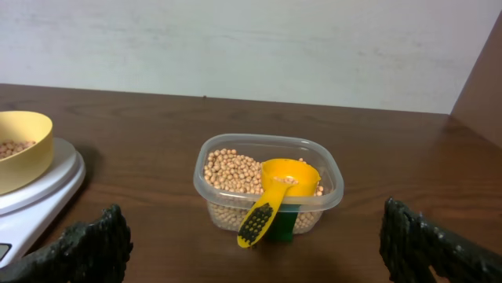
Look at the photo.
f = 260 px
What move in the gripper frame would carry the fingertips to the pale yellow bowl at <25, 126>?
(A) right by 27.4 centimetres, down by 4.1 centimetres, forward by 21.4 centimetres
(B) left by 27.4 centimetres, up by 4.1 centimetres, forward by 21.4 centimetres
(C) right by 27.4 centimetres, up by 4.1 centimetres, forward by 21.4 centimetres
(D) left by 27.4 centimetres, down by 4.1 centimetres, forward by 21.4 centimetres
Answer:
(D)
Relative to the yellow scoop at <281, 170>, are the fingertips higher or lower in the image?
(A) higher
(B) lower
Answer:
(B)
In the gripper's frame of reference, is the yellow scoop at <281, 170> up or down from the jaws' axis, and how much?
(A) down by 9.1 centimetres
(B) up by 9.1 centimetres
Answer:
(A)
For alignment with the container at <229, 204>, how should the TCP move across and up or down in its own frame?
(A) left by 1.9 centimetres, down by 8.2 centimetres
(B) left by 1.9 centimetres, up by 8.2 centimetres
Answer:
(A)
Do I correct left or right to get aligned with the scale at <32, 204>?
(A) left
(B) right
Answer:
(A)
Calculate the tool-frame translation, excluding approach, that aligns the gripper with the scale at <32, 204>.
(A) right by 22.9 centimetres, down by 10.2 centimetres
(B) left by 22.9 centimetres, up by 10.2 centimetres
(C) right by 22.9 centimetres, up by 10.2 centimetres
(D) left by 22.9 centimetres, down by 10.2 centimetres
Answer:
(D)
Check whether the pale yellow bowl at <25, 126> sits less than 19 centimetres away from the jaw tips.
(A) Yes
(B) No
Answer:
(B)
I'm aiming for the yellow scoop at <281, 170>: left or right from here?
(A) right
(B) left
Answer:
(A)
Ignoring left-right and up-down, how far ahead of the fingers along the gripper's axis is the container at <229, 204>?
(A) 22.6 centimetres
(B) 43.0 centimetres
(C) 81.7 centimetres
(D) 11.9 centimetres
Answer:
(D)
